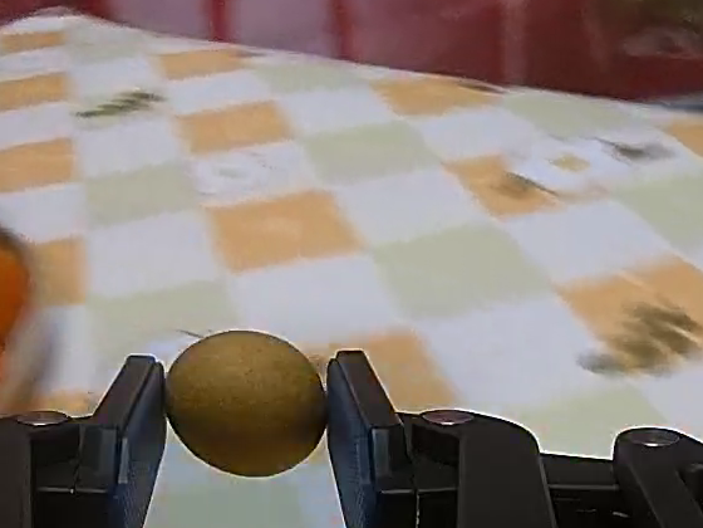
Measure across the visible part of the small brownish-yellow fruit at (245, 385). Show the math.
Actual size ≈ 2.2 cm
Opposite edges: (245, 331), (245, 475)
Apparent size = 475 − 331 = 144 px
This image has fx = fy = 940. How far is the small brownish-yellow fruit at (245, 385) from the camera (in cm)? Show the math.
Distance from the camera = focal length × actual size / apparent size = 940 × 2.2 / 144 = 14.4 cm
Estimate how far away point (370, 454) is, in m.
0.106
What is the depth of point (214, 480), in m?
0.265
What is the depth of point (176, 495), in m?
0.262
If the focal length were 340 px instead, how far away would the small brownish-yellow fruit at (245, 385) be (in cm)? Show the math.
Distance from the camera = focal length × actual size / apparent size = 340 × 2.2 / 144 = 5.2 cm
